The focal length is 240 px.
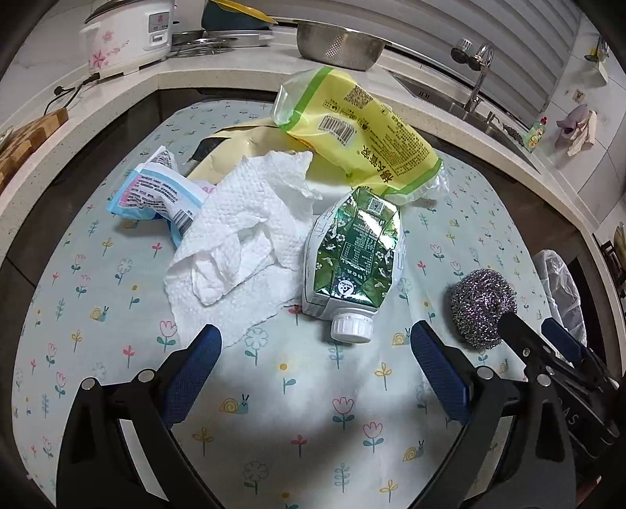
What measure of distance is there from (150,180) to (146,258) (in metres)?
0.068

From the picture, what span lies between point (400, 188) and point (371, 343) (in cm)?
15.6

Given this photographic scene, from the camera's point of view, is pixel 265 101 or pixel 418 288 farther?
pixel 265 101

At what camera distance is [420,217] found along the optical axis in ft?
0.890

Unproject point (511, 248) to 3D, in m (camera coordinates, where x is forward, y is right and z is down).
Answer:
(0.291, 0.318, -0.009)

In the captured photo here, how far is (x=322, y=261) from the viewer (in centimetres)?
15.9

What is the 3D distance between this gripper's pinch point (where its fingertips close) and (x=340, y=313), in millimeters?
28

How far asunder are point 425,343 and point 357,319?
55mm

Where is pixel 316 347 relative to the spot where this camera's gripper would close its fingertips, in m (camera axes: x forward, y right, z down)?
(0.033, 0.002, 0.031)

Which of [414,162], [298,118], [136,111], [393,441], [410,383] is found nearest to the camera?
[393,441]

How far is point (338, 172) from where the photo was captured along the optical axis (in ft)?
0.751

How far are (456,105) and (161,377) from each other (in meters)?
1.121

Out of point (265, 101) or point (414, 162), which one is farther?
point (265, 101)

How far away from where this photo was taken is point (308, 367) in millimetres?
154

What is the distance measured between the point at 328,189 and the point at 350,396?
17.8cm

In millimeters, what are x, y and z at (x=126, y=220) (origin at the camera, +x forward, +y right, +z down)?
(192, -193, -35)

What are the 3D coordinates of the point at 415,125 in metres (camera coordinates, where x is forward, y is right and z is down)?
(0.404, 0.204, -0.258)

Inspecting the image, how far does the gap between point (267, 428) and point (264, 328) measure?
0.072 meters

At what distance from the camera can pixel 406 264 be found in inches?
8.81

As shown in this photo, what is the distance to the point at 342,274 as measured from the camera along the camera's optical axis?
14.9 cm

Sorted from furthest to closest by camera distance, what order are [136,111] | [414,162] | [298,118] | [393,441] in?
[136,111] → [414,162] → [298,118] → [393,441]

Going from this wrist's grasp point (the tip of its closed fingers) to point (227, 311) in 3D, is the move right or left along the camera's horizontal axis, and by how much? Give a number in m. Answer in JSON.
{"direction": "left", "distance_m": 0.063}

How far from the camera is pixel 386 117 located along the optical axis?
0.596 ft

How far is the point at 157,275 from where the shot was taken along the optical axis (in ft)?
0.555

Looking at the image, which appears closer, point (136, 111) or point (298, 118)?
point (298, 118)

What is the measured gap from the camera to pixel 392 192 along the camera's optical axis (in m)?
0.222

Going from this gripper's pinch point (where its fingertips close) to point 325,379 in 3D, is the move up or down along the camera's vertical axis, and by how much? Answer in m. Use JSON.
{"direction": "down", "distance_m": 0.052}
